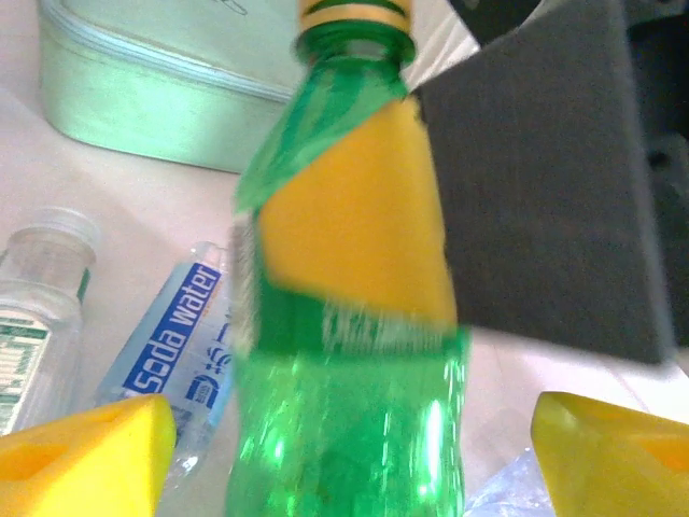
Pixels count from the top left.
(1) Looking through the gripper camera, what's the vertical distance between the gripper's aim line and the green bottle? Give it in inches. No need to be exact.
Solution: 1 up
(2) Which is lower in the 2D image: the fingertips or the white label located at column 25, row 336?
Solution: the fingertips
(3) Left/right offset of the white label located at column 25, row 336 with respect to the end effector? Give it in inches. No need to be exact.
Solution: 5 left
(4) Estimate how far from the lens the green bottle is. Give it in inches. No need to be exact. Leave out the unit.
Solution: 3
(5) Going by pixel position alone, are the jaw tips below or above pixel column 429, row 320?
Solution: below
